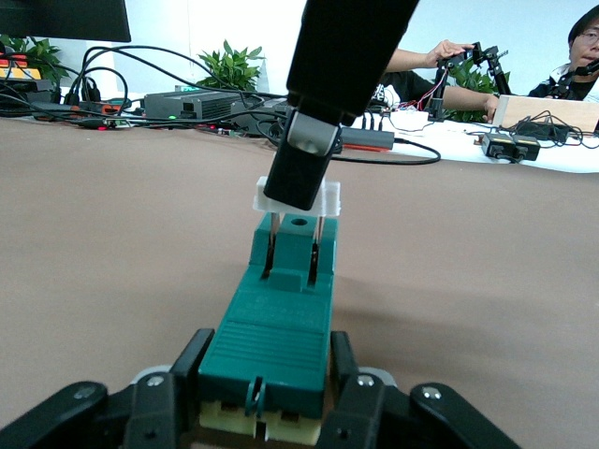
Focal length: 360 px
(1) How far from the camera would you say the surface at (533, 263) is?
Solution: 10.8 inches
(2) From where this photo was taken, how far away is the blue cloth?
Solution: blue cloth not found
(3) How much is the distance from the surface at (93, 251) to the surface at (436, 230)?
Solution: 10.7 inches
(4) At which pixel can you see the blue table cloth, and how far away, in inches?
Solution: blue table cloth not visible
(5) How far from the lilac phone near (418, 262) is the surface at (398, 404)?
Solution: no lilac phone in view
